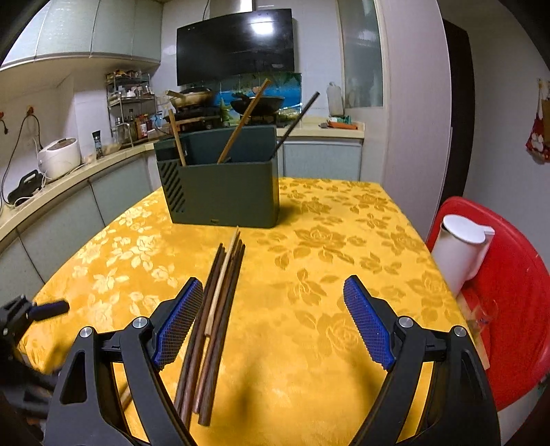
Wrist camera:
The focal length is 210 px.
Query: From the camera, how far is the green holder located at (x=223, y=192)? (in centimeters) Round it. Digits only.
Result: 33
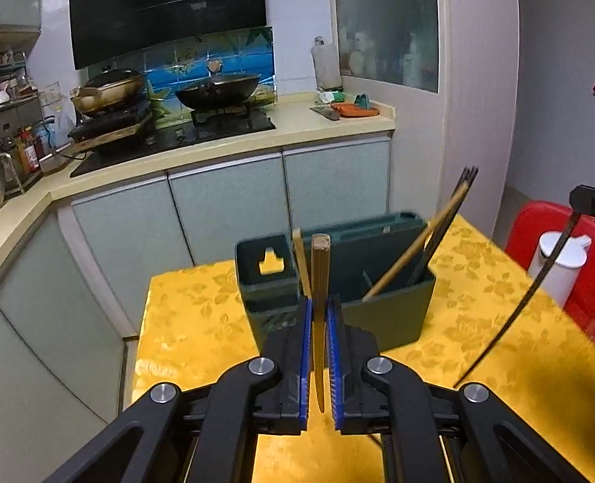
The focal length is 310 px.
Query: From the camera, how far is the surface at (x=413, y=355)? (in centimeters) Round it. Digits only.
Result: 37
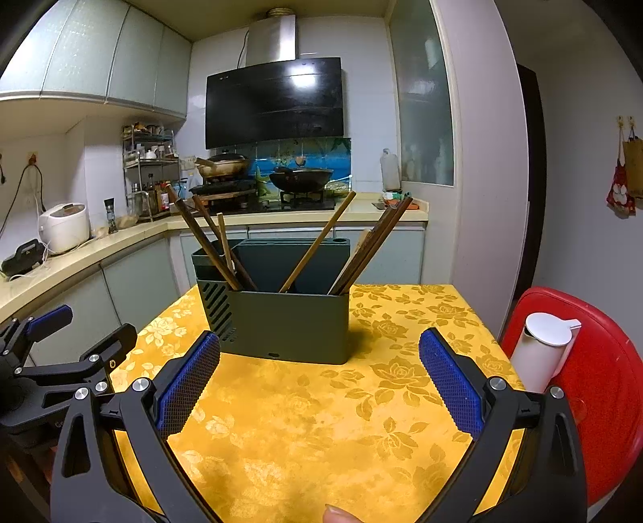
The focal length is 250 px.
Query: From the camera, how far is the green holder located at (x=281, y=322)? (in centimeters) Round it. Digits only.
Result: 32
